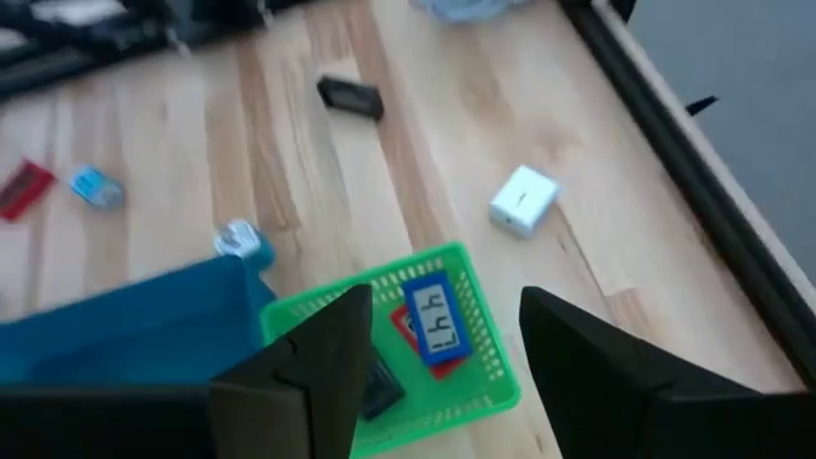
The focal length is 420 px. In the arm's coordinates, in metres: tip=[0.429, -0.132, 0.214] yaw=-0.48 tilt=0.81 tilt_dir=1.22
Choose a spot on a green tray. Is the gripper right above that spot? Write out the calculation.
Green tray: at (443, 403)
Going straight down, the gripper lands at: (463, 382)
Error right in the picture: about -0.015 m
Error up in the picture: about -0.015 m
Picture right, in the arm's axes = (cos(yaw), sin(yaw)) = (cos(-0.48), sin(-0.48)) = (0.887, -0.462)
Picture up, in the arm's axes = (-sin(yaw), cos(yaw)) = (0.462, 0.887)
Move = error right * picture right + error up * picture up = -0.015 * (0.887, -0.462) + (-0.015) * (0.462, 0.887) = (-0.020, -0.006) m
New position = tip + move = (0.429, -0.132) + (-0.020, -0.006) = (0.409, -0.138) m
Distance to move = sqrt((-0.020)^2 + (-0.006)^2) = 0.021 m
Lined up (within 0.02 m)? 0.021 >= 0.02, so no
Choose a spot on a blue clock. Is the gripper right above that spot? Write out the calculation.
Blue clock: at (443, 339)
Going straight down, the gripper lands at: (463, 382)
Error right in the picture: about -0.013 m
Error up in the picture: about 0.026 m
Picture right, in the arm's axes = (cos(yaw), sin(yaw)) = (cos(-0.48), sin(-0.48)) = (0.887, -0.462)
Picture up, in the arm's axes = (-sin(yaw), cos(yaw)) = (0.462, 0.887)
Move = error right * picture right + error up * picture up = -0.013 * (0.887, -0.462) + 0.026 * (0.462, 0.887) = (0.000, 0.029) m
New position = tip + move = (0.429, -0.132) + (0.000, 0.029) = (0.429, -0.103) m
Distance to move = sqrt(0.000^2 + 0.029^2) = 0.029 m
Lined up (within 0.02 m)? 0.029 >= 0.02, so no
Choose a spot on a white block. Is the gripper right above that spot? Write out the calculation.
White block: at (519, 204)
Going straight down, the gripper lands at: (463, 382)
Error right in the picture: about 0.052 m
Error up in the picture: about 0.131 m
Picture right, in the arm's axes = (cos(yaw), sin(yaw)) = (cos(-0.48), sin(-0.48)) = (0.887, -0.462)
Picture up, in the arm's axes = (-sin(yaw), cos(yaw)) = (0.462, 0.887)
Move = error right * picture right + error up * picture up = 0.052 * (0.887, -0.462) + 0.131 * (0.462, 0.887) = (0.107, 0.092) m
New position = tip + move = (0.429, -0.132) + (0.107, 0.092) = (0.536, -0.040) m
Distance to move = sqrt(0.107^2 + 0.092^2) = 0.141 m
Lined up (within 0.02 m)? 0.141 >= 0.02, so no
